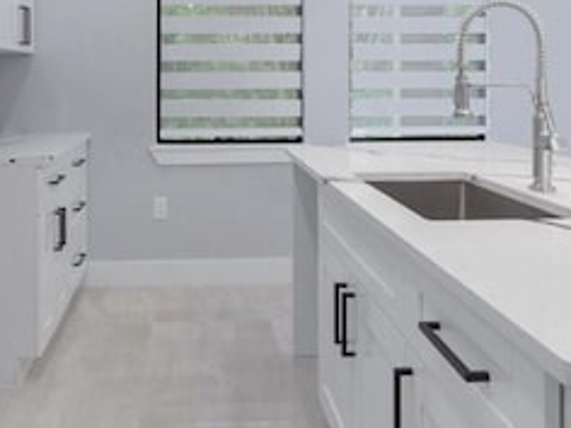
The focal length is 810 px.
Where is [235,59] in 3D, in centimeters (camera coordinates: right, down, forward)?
(-28, -89, 453)

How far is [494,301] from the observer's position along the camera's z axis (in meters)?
1.05

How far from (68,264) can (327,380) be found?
5.61 feet

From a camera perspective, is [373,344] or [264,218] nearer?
[373,344]

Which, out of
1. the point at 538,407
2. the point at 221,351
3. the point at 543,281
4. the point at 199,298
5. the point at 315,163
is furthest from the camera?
the point at 199,298

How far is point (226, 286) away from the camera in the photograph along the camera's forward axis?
4.60 meters

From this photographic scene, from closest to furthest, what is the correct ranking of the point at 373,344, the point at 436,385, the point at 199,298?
the point at 436,385
the point at 373,344
the point at 199,298

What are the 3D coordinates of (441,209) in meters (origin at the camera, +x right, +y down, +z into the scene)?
(0.47, -0.02, 2.46)

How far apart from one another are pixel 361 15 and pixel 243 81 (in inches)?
30.9

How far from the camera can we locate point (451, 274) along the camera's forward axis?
1.19 m

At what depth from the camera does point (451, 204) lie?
8.04ft

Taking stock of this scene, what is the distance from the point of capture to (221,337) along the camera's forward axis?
12.1 feet

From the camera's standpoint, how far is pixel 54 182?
3.40 metres

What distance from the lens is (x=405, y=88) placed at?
468cm

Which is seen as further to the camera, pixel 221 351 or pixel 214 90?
pixel 214 90

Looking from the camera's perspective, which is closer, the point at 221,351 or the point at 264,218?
the point at 221,351

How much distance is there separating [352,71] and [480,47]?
77cm

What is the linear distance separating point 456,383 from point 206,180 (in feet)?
11.2

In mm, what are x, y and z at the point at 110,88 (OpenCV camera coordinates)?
(-982, -708, 4452)

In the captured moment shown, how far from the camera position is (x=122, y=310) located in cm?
412

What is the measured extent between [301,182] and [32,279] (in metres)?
1.09

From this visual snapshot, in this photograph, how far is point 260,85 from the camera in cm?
456

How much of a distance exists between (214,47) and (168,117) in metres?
0.48
